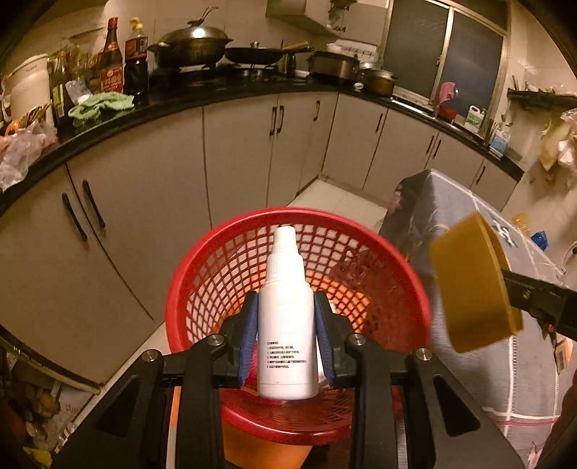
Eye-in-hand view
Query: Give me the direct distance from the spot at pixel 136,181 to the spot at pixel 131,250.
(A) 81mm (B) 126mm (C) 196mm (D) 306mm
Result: C
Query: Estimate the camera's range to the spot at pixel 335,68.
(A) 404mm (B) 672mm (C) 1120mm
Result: C
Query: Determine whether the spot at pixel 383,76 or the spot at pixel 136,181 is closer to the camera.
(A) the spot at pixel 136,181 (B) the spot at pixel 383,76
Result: A
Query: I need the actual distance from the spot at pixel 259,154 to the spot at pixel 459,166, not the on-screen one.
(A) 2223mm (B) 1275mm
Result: B
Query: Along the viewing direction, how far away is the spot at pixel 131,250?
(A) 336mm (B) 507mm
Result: B
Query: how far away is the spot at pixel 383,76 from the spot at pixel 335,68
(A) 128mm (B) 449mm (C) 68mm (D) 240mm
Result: B
